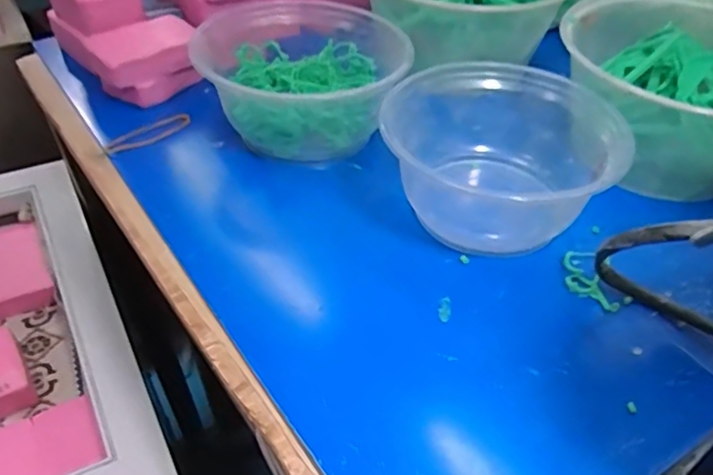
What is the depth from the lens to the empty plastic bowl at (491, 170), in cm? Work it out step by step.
Opposite edges: (384, 142), (635, 143)
True size across the view ~ 14.9 cm
Size in pixels = sqrt((635 - 384)**2 + (143 - 142)**2) = 251 px
Focal length ~ 590 px
Distance from the camera = focal length * true size / size in pixels = 590 * 14.9 / 251 = 35.0 cm
